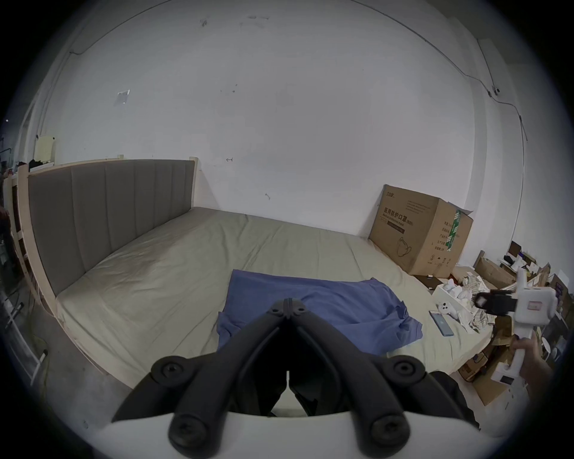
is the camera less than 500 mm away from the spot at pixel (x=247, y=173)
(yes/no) no
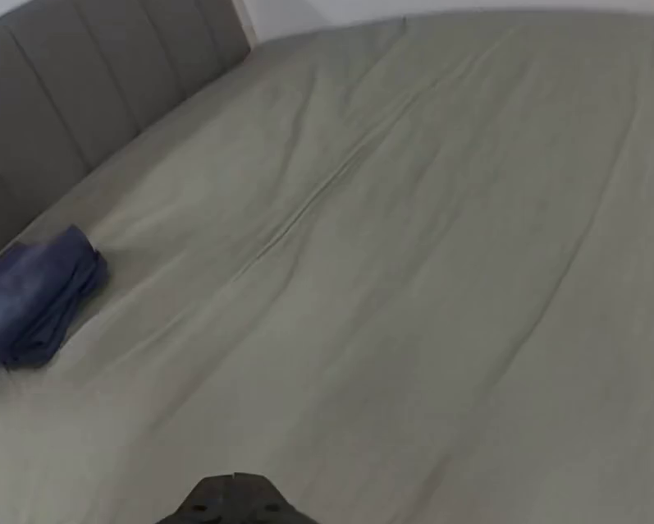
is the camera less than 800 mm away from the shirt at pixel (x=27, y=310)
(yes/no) yes
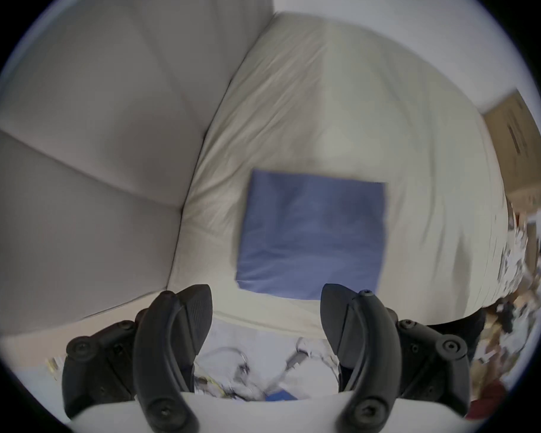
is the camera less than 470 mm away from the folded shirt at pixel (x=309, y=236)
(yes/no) yes
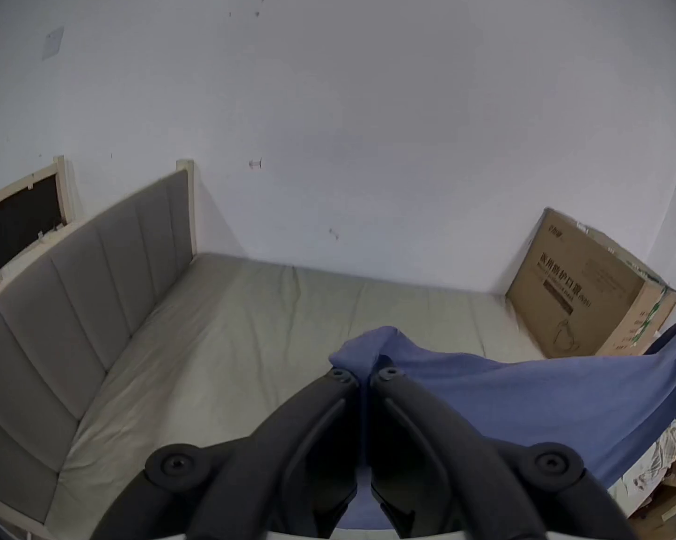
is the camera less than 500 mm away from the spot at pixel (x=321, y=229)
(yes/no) no
